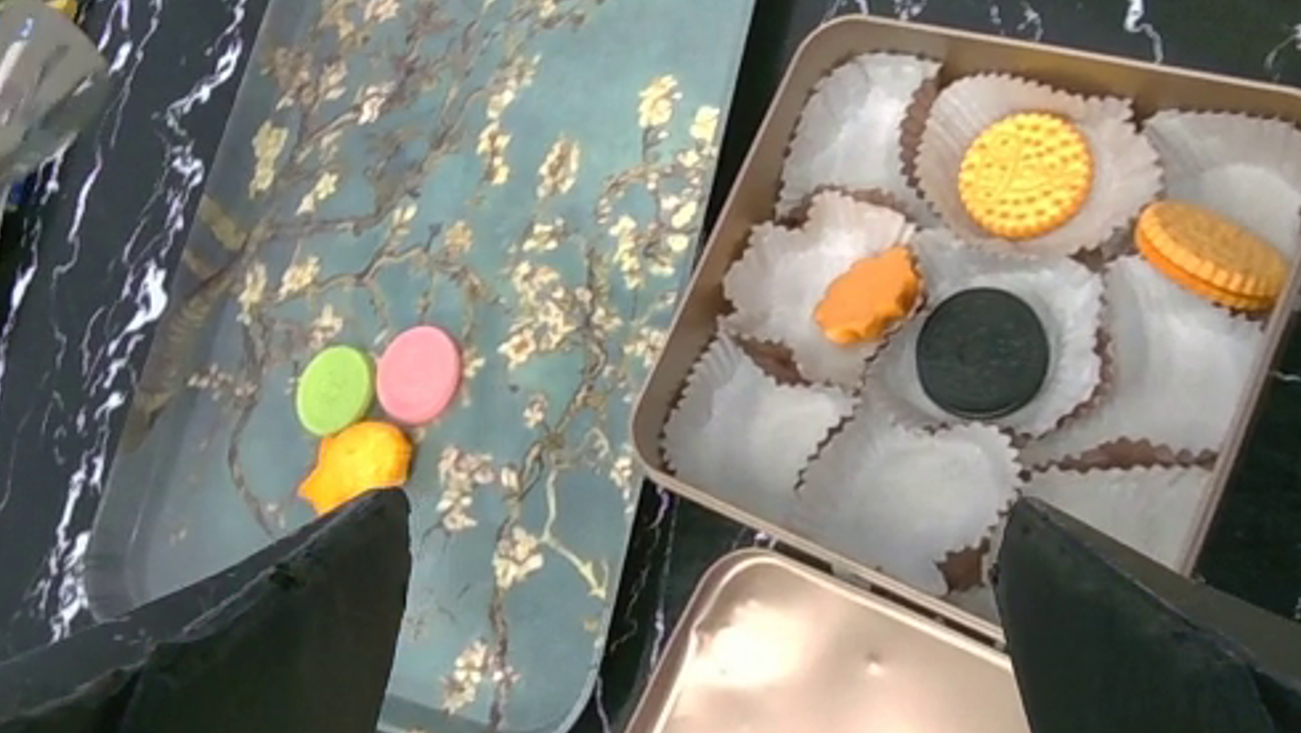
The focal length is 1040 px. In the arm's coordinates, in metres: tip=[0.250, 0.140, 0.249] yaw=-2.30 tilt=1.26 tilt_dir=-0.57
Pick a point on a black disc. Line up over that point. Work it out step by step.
Black disc: at (986, 335)
Where the gripper would land: (999, 662)
Offset right in the picture ≈ 0.010 m
Offset up in the picture ≈ 0.109 m
Picture right, in the arm's axes = (cos(yaw), sin(yaw)) = (cos(-2.30), sin(-2.30)) = (-0.666, -0.746)
Picture up, in the arm's axes = (-sin(yaw), cos(yaw)) = (0.746, -0.666)
Move = offset right × picture right + offset up × picture up = 0.010 × (-0.666, -0.746) + 0.109 × (0.746, -0.666) = (0.075, -0.080) m
New position = tip + move = (0.250, 0.140) + (0.075, -0.080) = (0.325, 0.060) m
Length of the move = √(0.075² + (-0.080)²) = 0.110 m
Lined up before the move (within 0.02 m)? 0.110 ≥ 0.02, so no
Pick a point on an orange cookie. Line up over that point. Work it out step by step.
Orange cookie: at (1026, 176)
Where the gripper would land: (999, 662)
Offset right in the picture ≈ 0.031 m
Offset up in the picture ≈ 0.167 m
Picture right, in the arm's axes = (cos(yaw), sin(yaw)) = (cos(-2.30), sin(-2.30)) = (-0.666, -0.746)
Picture up, in the arm's axes = (-sin(yaw), cos(yaw)) = (0.746, -0.666)
Move = offset right × picture right + offset up × picture up = 0.031 × (-0.666, -0.746) + 0.167 × (0.746, -0.666) = (0.104, -0.134) m
New position = tip + move = (0.250, 0.140) + (0.104, -0.134) = (0.354, 0.006) m
Length of the move = √(0.104² + (-0.134)²) = 0.170 m
Lined up before the move (within 0.02 m)? 0.170 ≥ 0.02, so no
